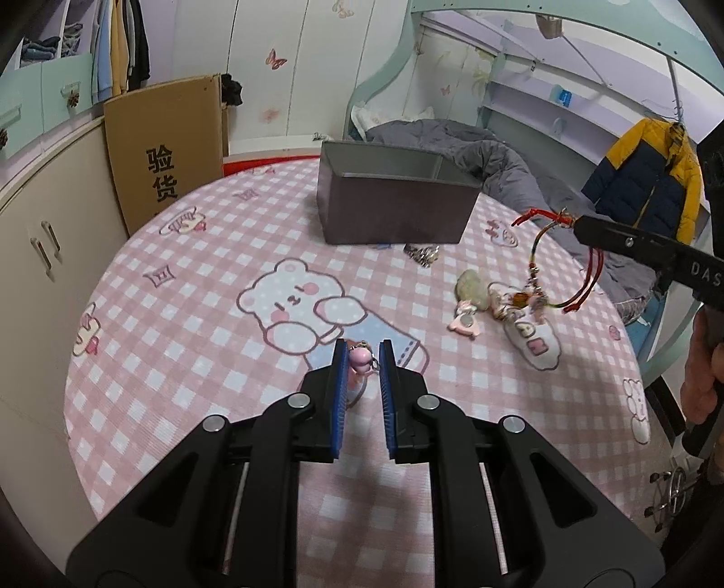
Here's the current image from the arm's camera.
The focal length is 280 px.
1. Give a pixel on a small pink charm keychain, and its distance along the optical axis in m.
[360, 360], 0.127 m
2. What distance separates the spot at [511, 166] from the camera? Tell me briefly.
The distance from the camera to the spot at [511, 166] is 0.957 m.
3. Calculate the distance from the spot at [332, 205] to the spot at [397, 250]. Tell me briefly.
A string stretched from the spot at [332, 205] to the spot at [397, 250] would measure 0.074 m.
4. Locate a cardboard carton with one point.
[163, 149]
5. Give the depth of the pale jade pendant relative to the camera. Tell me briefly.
The pale jade pendant lies at roughly 0.224 m from the camera.
